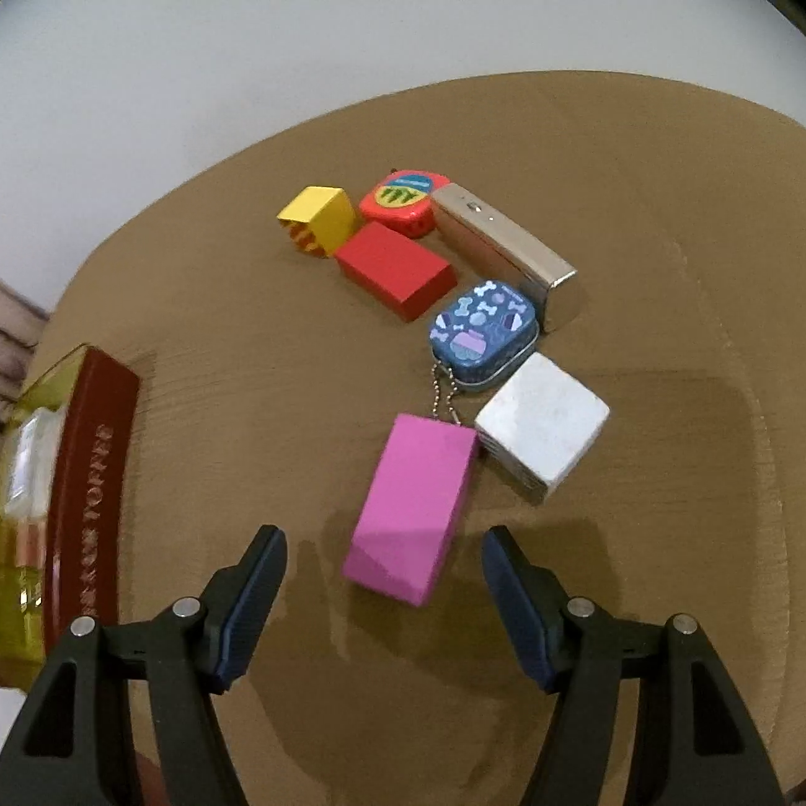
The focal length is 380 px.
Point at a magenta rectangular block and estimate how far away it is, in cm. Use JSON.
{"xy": [401, 538], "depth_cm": 12.2}
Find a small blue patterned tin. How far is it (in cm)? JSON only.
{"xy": [487, 331], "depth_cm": 13.0}
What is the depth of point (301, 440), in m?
0.171
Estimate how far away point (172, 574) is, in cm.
17.3
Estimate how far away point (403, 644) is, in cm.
12.4
